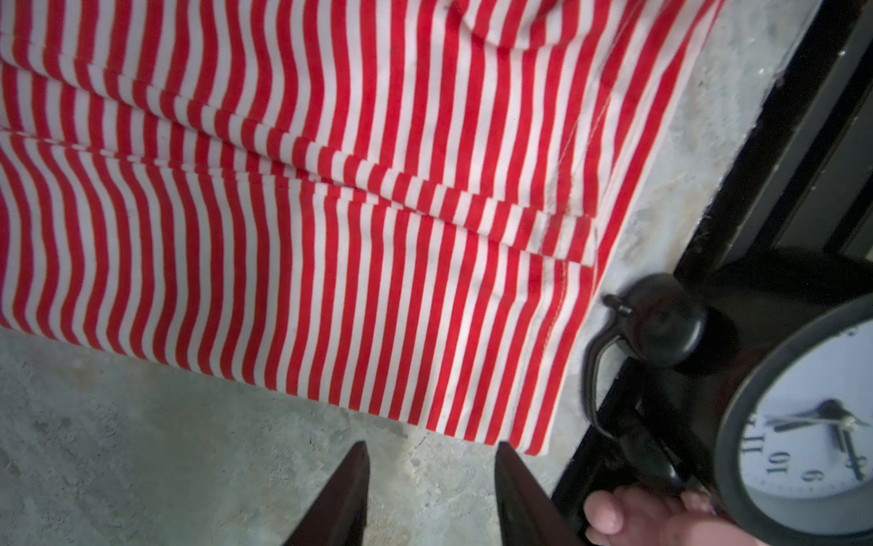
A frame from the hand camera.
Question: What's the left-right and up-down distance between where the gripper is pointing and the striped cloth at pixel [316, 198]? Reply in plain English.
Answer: Correction is 0.044 metres left and 0.060 metres up.

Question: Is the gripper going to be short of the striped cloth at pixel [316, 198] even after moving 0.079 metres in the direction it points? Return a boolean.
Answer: false

